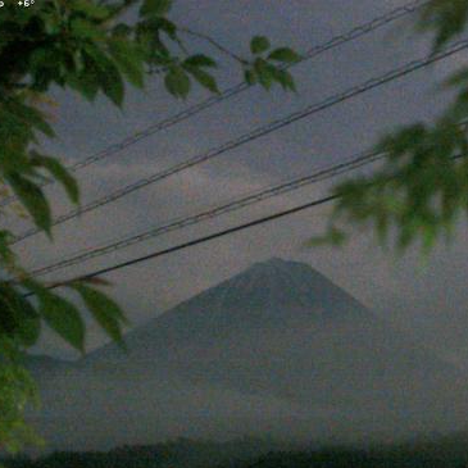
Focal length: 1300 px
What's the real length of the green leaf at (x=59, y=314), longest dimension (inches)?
4 inches or so.

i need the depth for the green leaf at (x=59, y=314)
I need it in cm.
Close to 132 centimeters.

